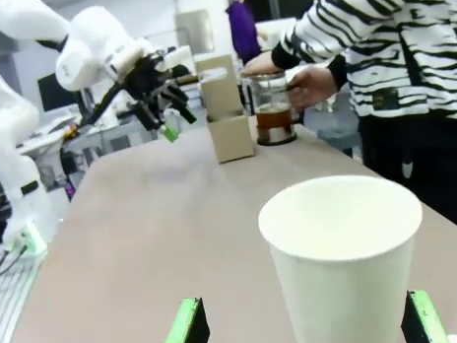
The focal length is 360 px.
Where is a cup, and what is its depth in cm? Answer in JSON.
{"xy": [344, 281], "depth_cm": 16.2}
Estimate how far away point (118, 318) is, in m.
0.374
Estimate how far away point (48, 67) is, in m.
4.912
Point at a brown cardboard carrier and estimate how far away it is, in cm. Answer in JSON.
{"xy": [229, 124], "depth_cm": 73.4}
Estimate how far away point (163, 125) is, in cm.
65.2
